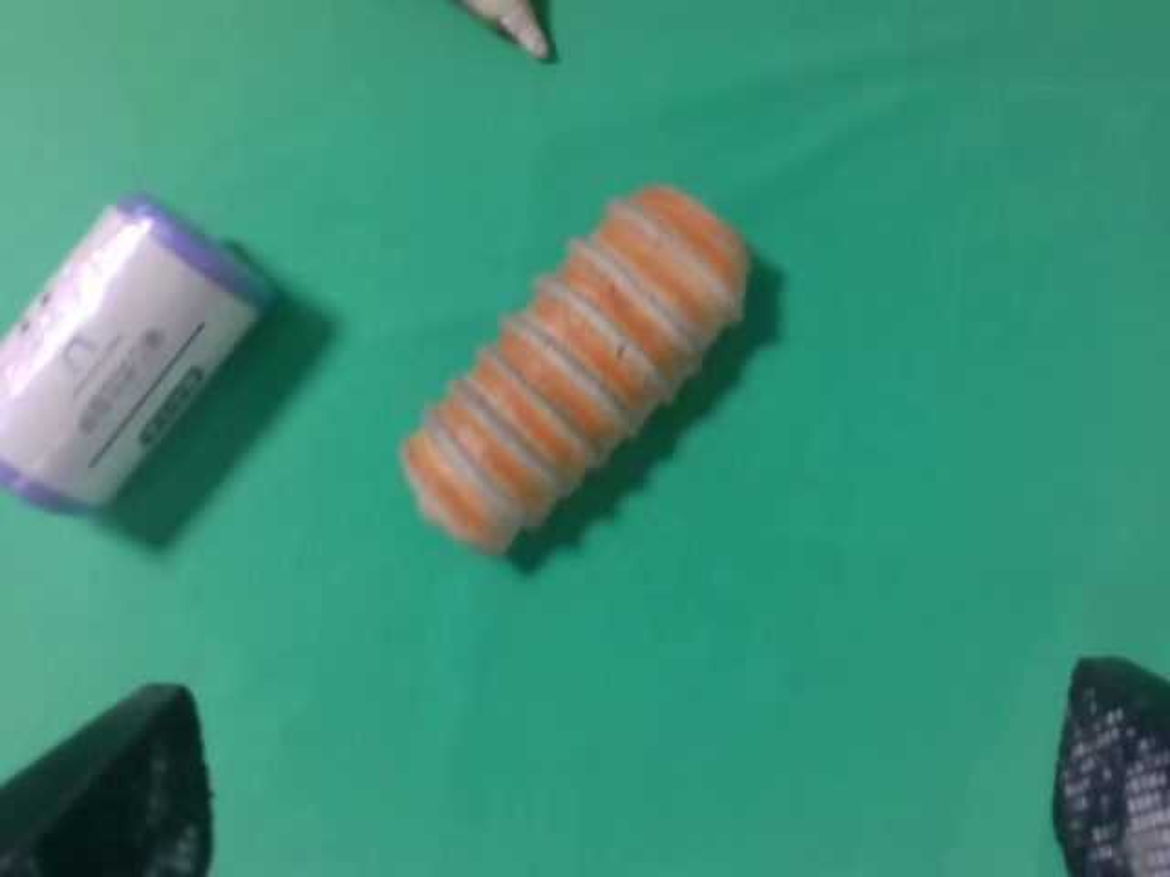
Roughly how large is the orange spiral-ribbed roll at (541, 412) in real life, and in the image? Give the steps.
Physical span ≈ 14.1 cm
Opposite edges: (443, 527), (712, 214)
Span in pixels = √((712 - 443)² + (527 - 214)²) = 413 px
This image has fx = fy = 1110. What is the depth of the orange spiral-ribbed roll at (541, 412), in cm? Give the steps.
Depth = focal length · physical span / span in pixels = 1110 · 14.1 / 413 = 37.9 cm
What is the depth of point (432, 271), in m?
0.440
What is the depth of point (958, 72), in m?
0.413
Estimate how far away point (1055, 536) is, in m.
0.369
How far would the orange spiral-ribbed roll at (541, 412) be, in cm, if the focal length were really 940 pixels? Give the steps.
Depth = focal length · physical span / span in pixels = 940 · 14.1 / 413 = 32.1 cm
